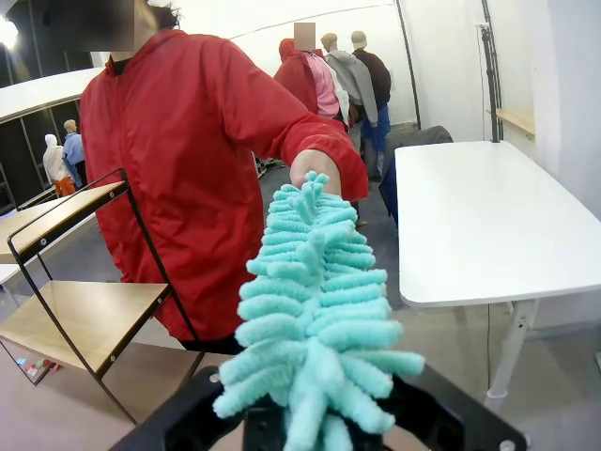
measured depth of the spot at <466, 150> (feet)	4.4
range to the spot at <22, 147> (feet)	15.2
camera range to the spot at <397, 30> (feet)	15.3
the spot at <363, 140> minus the spot at <459, 200> depth (feet)	7.8
depth reading for the spot at <424, 324> (feet)	5.2
the spot at <464, 185> observed depth (feet)	3.3
the spot at <424, 324> ↔ the spot at <459, 200> distance (feet)	2.9
